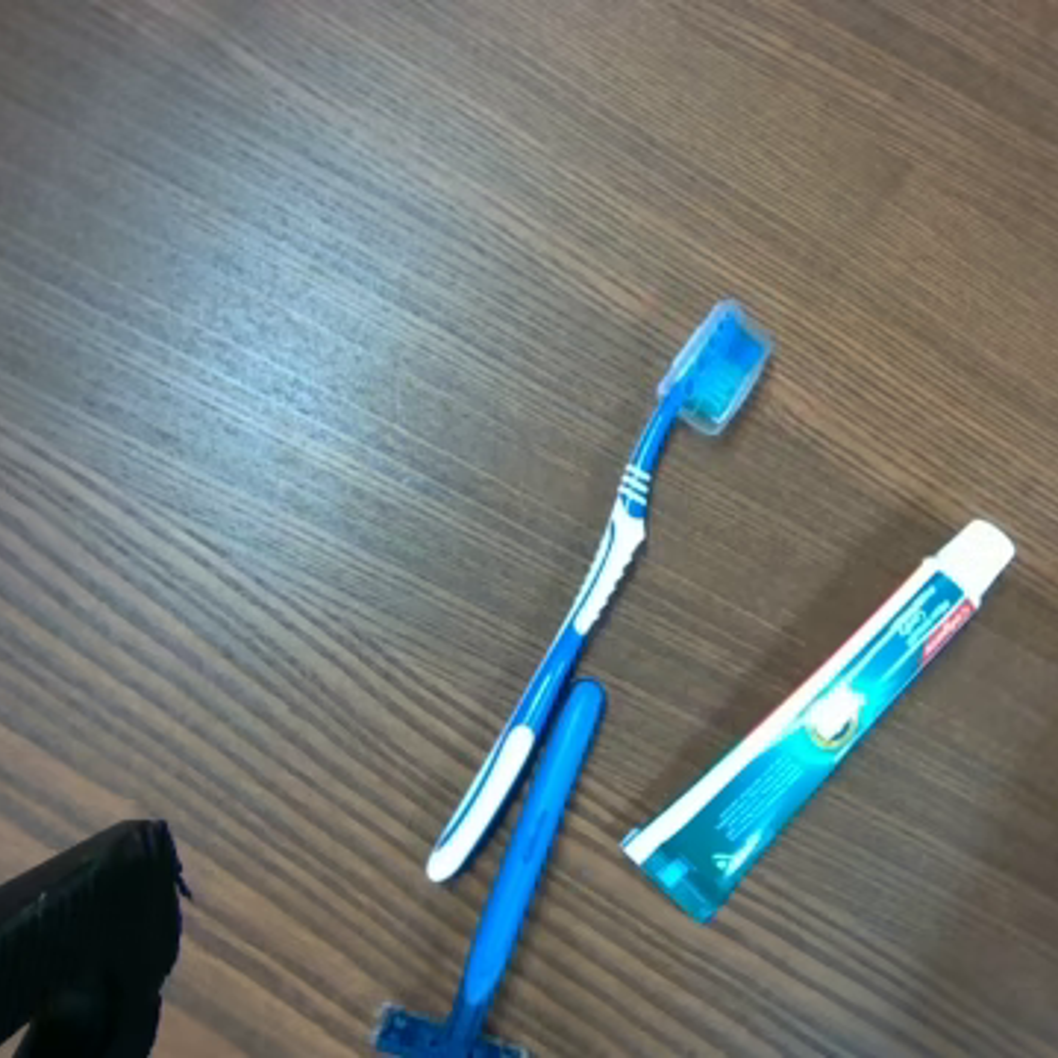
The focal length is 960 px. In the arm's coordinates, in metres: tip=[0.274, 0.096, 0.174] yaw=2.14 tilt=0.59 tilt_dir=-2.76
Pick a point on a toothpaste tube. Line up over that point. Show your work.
Toothpaste tube: pixel (695, 850)
Where the gripper would land: (560, 727)
Error right in the picture: about 0.039 m
Error up in the picture: about -0.036 m
Picture right, in the arm's axes = (cos(yaw), sin(yaw)) = (cos(2.14), sin(2.14)) = (-0.539, 0.842)
Picture up, in the arm's axes = (-sin(yaw), cos(yaw)) = (-0.842, -0.539)
Move = error right * picture right + error up * picture up = 0.039 * (-0.539, 0.842) + (-0.036) * (-0.842, -0.539) = (0.009, 0.052) m
Goal = tip + move = (0.274, 0.096) + (0.009, 0.052) = (0.283, 0.148) m
Distance to move = sqrt(0.009^2 + 0.052^2) = 0.053 m
Lined up already (within 0.02 m)? 0.053 >= 0.02, so no
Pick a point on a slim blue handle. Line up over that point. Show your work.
Slim blue handle: pixel (539, 821)
Where the gripper would land: (560, 727)
Error right in the picture: about -0.006 m
Error up in the picture: about -0.026 m
Picture right, in the arm's axes = (cos(yaw), sin(yaw)) = (cos(2.14), sin(2.14)) = (-0.539, 0.842)
Picture up, in the arm's axes = (-sin(yaw), cos(yaw)) = (-0.842, -0.539)
Move = error right * picture right + error up * picture up = -0.006 * (-0.539, 0.842) + (-0.026) * (-0.842, -0.539) = (0.025, 0.009) m
Goal = tip + move = (0.274, 0.096) + (0.025, 0.009) = (0.299, 0.105) m
Distance to move = sqrt(0.025^2 + 0.009^2) = 0.027 m
Lined up already (within 0.02 m)? 0.027 >= 0.02, so no
